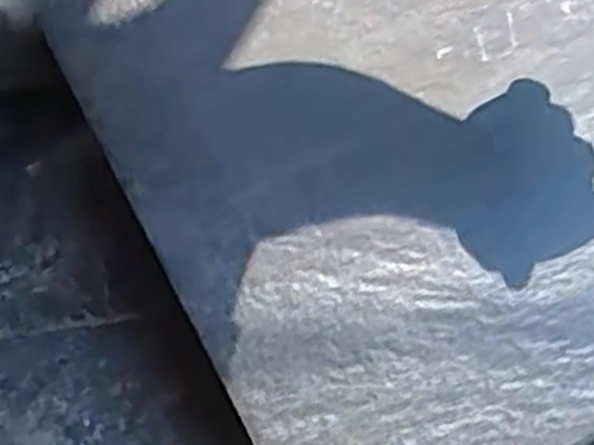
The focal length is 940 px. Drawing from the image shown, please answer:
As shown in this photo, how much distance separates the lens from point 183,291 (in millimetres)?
499

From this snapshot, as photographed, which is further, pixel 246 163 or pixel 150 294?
pixel 150 294

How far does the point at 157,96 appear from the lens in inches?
22.18

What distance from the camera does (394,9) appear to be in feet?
1.924

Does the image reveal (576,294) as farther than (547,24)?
No

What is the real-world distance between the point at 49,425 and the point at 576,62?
0.377 metres

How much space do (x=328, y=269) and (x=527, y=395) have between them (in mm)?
121

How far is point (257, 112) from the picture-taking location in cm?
55.5

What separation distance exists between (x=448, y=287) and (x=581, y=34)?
18.9 cm

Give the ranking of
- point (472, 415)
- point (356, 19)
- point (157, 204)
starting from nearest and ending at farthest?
point (472, 415), point (157, 204), point (356, 19)

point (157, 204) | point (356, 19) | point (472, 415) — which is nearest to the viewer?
point (472, 415)

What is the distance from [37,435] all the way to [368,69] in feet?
0.955

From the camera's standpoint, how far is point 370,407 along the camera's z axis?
46.0cm

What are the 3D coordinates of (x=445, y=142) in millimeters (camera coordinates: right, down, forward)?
(85, -45, 534)

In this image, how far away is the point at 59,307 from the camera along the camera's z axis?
59.7cm

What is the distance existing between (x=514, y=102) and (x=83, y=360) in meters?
0.300

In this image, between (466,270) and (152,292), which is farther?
(152,292)

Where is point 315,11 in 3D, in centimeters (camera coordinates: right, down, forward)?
(1.2, -13.3, 59.3)

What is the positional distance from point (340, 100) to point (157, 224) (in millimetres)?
131

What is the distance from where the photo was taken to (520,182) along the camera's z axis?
0.512m

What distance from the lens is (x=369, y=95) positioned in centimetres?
55.5

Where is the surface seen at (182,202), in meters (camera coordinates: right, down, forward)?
(-0.062, -0.011, 0.520)

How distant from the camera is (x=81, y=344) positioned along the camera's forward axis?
1.914 ft
